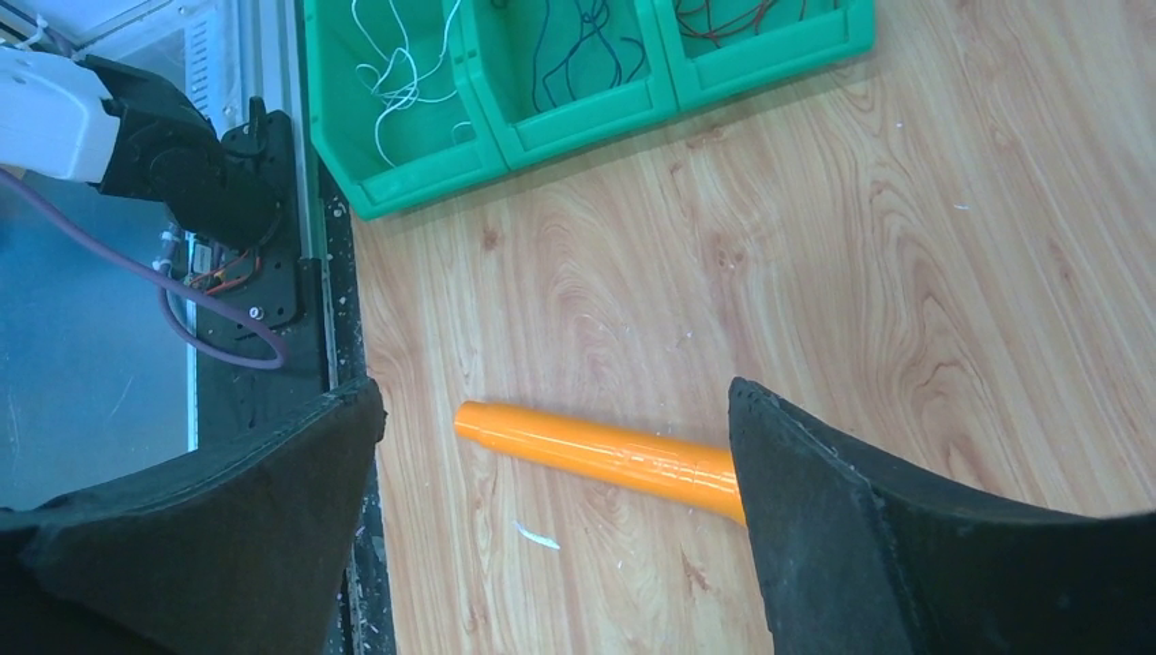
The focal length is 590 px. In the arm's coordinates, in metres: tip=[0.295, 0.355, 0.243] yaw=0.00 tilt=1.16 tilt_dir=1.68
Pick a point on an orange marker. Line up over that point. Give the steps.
Orange marker: pixel (672, 470)
Spot straight below the gripper: (652, 444)
Gap right in the image: about 0.011 m
Gap up in the image: about -0.014 m
Image right, in the arm's axes = (cos(yaw), sin(yaw)) = (cos(0.00), sin(0.00)) = (1.000, 0.000)
Image up, in the arm's axes = (-sin(yaw), cos(yaw)) = (0.000, 1.000)
Move = gap right * image right + gap up * image up = 0.011 * (1.000, 0.000) + (-0.014) * (0.000, 1.000) = (0.011, -0.014) m
New position = tip + move = (0.295, 0.355) + (0.011, -0.014) = (0.306, 0.341) m
Length of the move = sqrt(0.011^2 + (-0.014)^2) = 0.018 m
Lined up before moving (within 0.02 m)? 0.018 < 0.02, so yes
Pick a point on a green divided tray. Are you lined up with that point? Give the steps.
Green divided tray: pixel (575, 75)
Spot straight below the gripper: (652, 444)
Gap right in the image: about -0.049 m
Gap up in the image: about 0.273 m
Image right, in the arm's axes = (cos(yaw), sin(yaw)) = (cos(0.00), sin(0.00)) = (1.000, 0.000)
Image up, in the arm's axes = (-sin(yaw), cos(yaw)) = (0.000, 1.000)
Move = gap right * image right + gap up * image up = -0.049 * (1.000, 0.000) + 0.273 * (0.000, 1.000) = (-0.049, 0.273) m
New position = tip + move = (0.295, 0.355) + (-0.049, 0.273) = (0.246, 0.628) m
Length of the move = sqrt((-0.049)^2 + 0.273^2) = 0.277 m
Lined up (within 0.02 m)? 0.277 >= 0.02, so no
